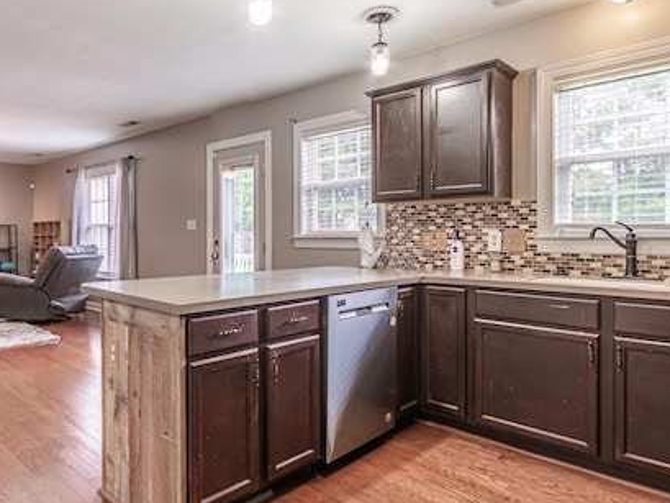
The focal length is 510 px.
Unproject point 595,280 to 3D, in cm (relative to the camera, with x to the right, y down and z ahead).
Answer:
(133, 15, 288)

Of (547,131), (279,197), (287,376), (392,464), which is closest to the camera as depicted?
(287,376)

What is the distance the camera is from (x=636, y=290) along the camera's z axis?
251 centimetres

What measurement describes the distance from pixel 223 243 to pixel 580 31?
3.54m

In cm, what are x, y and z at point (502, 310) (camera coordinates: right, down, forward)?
(87, 31, 290)

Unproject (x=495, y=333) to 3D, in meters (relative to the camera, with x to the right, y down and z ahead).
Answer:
(0.85, 0.44, 2.92)

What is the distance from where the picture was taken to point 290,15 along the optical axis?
3.04 metres

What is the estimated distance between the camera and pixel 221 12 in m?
2.93

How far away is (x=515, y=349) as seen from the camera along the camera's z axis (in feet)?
9.37

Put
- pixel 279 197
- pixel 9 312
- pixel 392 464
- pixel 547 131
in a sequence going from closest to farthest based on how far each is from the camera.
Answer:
pixel 392 464 → pixel 547 131 → pixel 279 197 → pixel 9 312

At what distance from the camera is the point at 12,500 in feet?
6.68

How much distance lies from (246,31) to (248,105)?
1721 mm

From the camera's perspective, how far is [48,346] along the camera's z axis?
4.78 metres

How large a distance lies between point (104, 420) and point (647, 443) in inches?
95.8

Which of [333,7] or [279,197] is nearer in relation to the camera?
[333,7]

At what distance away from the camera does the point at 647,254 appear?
3015 millimetres

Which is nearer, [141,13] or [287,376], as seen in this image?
[287,376]

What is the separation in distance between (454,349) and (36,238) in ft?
27.1

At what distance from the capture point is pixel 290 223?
4.59 meters

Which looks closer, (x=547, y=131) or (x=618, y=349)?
(x=618, y=349)

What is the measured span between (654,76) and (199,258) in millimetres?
4213

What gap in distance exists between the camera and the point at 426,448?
9.54ft

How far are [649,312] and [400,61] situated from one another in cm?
238
